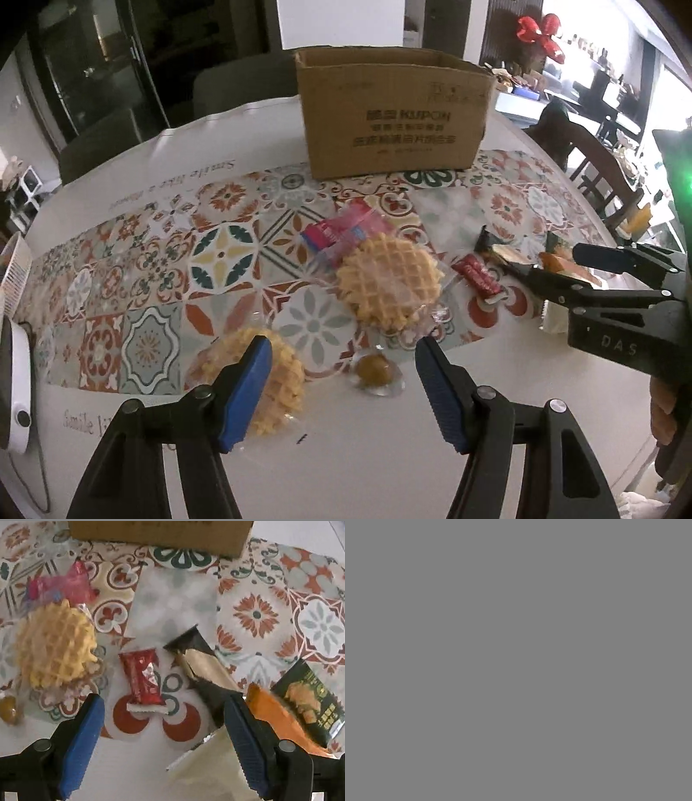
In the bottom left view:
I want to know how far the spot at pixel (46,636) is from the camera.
201 mm.
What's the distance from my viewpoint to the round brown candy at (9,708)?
187 mm.
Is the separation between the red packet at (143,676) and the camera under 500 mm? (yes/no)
Yes.
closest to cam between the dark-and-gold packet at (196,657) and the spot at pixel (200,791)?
The spot at pixel (200,791).
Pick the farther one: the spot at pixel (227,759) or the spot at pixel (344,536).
The spot at pixel (344,536).
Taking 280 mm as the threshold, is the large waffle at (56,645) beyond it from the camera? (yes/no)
No.
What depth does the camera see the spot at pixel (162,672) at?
224 mm.
